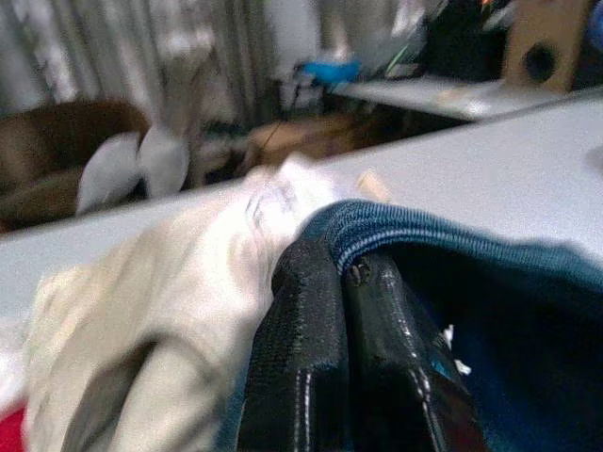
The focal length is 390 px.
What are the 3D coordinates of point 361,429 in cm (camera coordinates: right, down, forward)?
(1.0, 3.2, 6.2)

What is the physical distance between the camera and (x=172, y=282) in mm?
182

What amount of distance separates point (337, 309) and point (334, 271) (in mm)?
11

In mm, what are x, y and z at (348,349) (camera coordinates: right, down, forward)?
(8, 20, 65)

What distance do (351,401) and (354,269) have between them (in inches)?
1.01

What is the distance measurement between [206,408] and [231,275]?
0.06 meters

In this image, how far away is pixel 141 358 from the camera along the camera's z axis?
6.33 inches

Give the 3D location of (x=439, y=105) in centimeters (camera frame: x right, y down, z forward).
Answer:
(37.2, -34.2, 102.3)

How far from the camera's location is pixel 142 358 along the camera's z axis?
161mm

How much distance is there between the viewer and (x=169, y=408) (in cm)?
14.6

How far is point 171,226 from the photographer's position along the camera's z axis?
250mm

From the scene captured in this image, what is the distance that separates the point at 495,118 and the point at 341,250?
3.165 feet

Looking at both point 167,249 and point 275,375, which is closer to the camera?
point 275,375

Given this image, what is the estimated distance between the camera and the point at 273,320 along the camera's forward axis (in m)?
0.07

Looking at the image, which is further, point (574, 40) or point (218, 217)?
point (574, 40)

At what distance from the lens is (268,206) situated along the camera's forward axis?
240 millimetres

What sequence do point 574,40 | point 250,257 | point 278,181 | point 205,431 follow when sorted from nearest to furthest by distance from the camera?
1. point 205,431
2. point 250,257
3. point 278,181
4. point 574,40

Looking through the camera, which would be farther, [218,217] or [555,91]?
[555,91]

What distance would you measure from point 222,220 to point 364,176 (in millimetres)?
336

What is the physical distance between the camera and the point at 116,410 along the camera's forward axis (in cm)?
16.2

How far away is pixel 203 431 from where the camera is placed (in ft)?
0.48

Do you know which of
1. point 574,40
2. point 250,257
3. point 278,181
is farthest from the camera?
point 574,40

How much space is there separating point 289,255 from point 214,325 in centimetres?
9.7
